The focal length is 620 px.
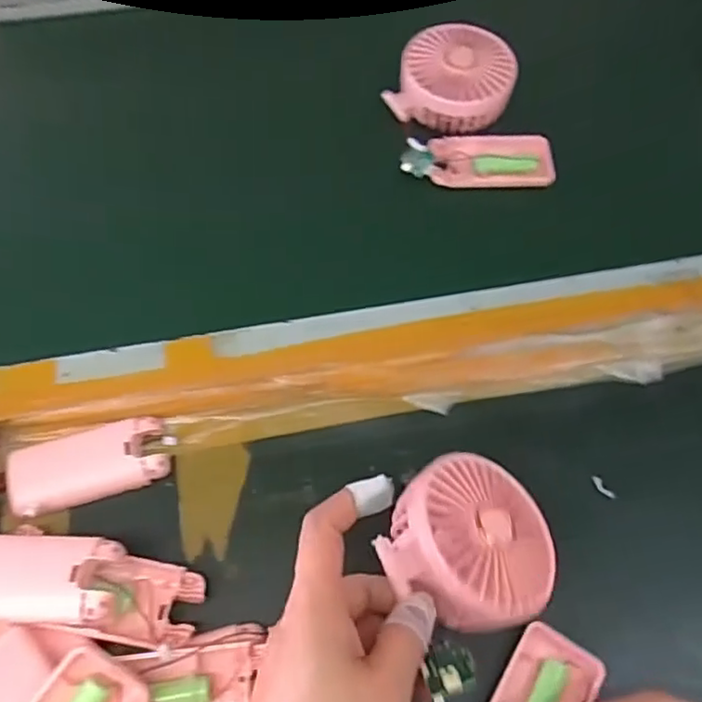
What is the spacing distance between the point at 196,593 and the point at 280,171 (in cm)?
47.0

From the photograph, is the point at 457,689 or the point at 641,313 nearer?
the point at 457,689

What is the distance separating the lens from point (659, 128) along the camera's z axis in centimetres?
67.6

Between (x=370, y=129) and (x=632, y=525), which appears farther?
(x=370, y=129)

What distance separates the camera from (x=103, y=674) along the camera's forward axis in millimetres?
306

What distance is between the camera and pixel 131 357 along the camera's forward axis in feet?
1.361

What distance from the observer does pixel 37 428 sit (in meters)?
0.403

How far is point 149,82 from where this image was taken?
2.073ft

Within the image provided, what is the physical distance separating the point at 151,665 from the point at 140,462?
117 millimetres

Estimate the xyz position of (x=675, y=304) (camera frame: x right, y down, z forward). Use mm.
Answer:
(230, -33, 442)

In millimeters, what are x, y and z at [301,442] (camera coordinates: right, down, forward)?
(-33, 61, 415)

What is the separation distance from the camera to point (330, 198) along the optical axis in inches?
27.25

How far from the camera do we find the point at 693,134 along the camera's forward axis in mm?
651

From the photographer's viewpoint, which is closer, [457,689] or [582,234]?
[457,689]

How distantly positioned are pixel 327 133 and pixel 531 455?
41.2cm

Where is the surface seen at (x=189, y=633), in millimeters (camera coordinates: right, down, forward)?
(-89, 156, 344)

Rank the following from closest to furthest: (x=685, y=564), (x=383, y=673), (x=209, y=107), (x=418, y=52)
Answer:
(x=383, y=673) → (x=685, y=564) → (x=418, y=52) → (x=209, y=107)

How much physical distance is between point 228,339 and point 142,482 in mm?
107

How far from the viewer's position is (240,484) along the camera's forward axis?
1.318ft

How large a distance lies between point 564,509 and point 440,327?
15.3cm

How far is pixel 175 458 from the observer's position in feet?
1.333

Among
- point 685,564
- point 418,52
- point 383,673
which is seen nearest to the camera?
point 383,673

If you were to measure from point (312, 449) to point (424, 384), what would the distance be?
87mm
